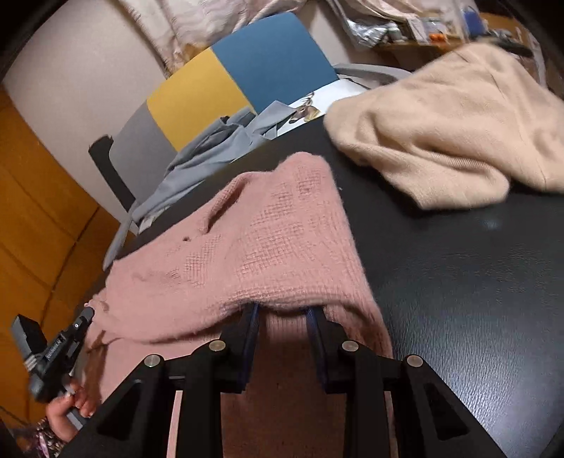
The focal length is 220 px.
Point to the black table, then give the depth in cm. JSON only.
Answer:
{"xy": [458, 282], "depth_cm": 9.5}

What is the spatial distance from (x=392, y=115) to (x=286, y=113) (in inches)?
21.00

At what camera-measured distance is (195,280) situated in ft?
0.56

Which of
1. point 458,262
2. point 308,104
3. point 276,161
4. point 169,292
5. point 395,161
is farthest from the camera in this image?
point 308,104

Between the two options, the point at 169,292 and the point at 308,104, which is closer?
the point at 169,292

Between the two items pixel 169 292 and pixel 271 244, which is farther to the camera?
pixel 169 292

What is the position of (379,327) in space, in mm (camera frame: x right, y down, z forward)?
(49, 39, 95)

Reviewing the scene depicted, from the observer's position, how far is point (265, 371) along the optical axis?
0.359 ft

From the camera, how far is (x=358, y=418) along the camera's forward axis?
0.136 ft

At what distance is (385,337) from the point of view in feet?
0.31

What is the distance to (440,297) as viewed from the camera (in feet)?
0.32

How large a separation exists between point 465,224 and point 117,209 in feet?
5.79

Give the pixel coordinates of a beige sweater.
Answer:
[458, 134]

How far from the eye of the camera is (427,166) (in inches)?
4.82

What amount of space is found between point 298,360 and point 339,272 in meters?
0.05

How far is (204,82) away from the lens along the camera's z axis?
25.26 inches

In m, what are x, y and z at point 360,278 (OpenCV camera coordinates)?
(0.039, 0.015, 0.101)

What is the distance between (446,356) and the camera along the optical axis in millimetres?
78

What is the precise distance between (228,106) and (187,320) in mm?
843
